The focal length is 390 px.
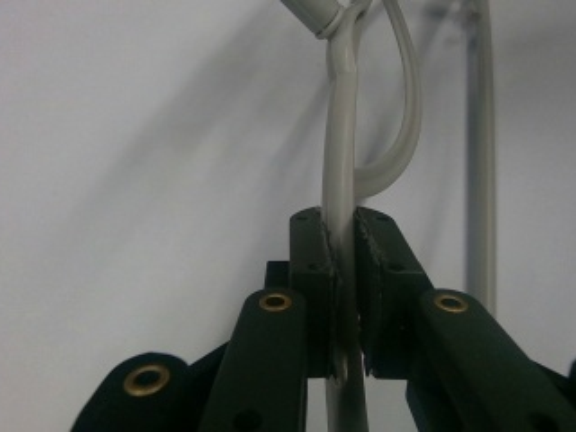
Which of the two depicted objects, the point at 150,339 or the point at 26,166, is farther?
the point at 26,166

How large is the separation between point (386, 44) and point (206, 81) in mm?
116

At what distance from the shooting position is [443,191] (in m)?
0.186

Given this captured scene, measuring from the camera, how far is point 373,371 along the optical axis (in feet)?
0.258

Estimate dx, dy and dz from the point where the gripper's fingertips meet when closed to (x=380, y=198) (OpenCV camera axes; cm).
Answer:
(3.1, -1.6, 7.6)

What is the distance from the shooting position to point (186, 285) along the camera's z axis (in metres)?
0.184

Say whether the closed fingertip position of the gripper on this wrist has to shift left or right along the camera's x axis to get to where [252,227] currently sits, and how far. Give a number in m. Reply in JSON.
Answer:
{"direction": "left", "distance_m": 0.031}

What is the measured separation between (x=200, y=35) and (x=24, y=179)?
14.6 cm

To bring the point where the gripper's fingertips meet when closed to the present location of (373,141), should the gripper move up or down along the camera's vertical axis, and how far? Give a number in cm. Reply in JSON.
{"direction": "up", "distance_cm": 4.8}

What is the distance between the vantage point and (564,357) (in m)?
0.145

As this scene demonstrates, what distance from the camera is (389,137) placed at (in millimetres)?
208

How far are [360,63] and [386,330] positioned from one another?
199 millimetres

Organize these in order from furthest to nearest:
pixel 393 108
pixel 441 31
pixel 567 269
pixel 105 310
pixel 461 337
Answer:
1. pixel 441 31
2. pixel 393 108
3. pixel 105 310
4. pixel 567 269
5. pixel 461 337

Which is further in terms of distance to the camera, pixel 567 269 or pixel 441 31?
pixel 441 31

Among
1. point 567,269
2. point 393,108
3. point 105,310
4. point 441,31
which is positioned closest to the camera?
point 567,269

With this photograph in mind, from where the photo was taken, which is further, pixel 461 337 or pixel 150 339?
pixel 150 339

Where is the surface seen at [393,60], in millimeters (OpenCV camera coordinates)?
(64, -94, 234)

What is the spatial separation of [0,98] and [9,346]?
0.181 m

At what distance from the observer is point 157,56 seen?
27.1 cm

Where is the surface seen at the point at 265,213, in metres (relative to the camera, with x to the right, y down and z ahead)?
(-0.011, -0.001, 0.196)

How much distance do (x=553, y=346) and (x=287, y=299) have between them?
13.2 cm

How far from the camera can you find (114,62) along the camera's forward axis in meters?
0.275

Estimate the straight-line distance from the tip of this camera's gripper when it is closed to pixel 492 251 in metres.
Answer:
0.094

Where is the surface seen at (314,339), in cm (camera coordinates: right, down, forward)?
(0.5, 2.5, 7.9)

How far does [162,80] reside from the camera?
0.257 m

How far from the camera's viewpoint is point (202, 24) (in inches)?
11.05

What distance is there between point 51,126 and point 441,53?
0.246 metres
